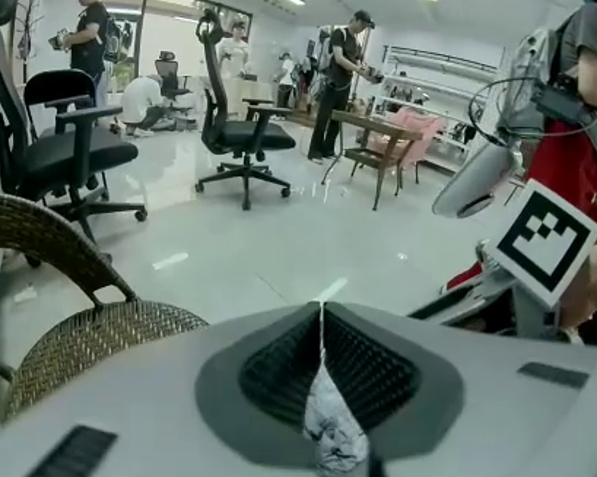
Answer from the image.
How far away from the viewer does the spot at (381, 169) sit, in meters? Number only.
1.56
In this picture, how far from the camera is the spot at (459, 16), in meters? Number only.
1.91
What's the camera depth reading for the spot at (221, 6), in meters? Number only.
2.86
I'm trying to figure out if the spot at (172, 171) or the spot at (256, 60) is closer to the camera. Which?
spot at (172, 171)
What is the depth value of the spot at (206, 0), in meters? Number only.
2.66
Estimate the camera's range to the spot at (127, 228). Use meters. Number only.
1.02
